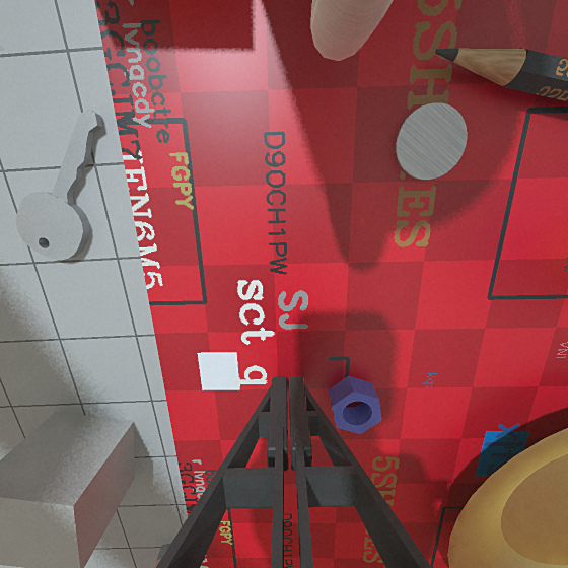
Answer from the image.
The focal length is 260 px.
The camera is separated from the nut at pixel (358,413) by 115 mm.
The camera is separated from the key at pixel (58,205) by 93 mm.
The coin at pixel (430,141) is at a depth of 86 mm.
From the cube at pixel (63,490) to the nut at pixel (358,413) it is 115 mm.
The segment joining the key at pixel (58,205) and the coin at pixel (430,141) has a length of 130 mm.
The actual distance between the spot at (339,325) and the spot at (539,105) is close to 99 mm.
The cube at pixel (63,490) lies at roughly 93 mm from the camera.
